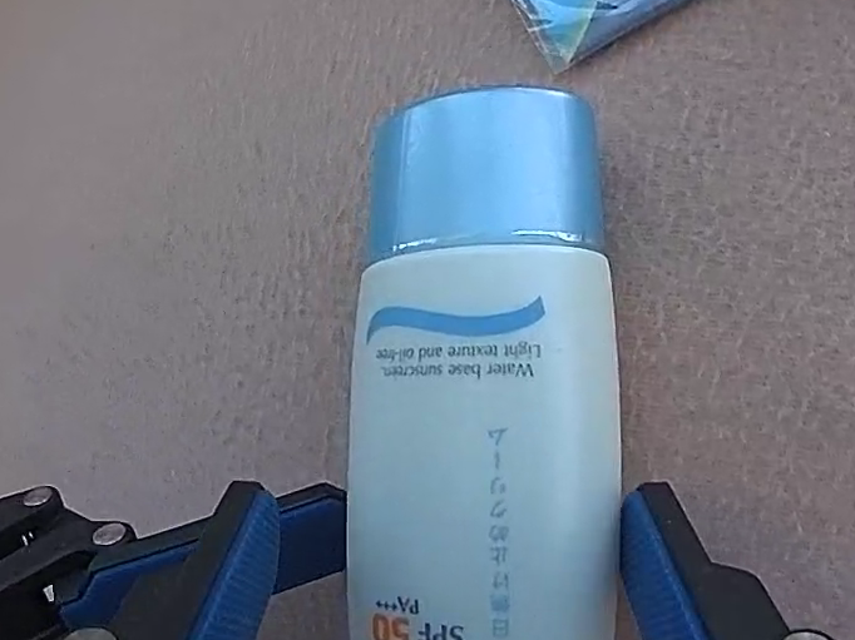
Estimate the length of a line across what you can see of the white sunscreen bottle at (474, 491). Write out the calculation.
Physical size ≈ 4.4 cm
Endpoints: (348, 489), (619, 495)
Apparent size = √((619 − 348)² + (495 − 489)²) = 271 px
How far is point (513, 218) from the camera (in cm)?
12.1
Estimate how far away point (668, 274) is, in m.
0.14
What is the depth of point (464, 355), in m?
0.12
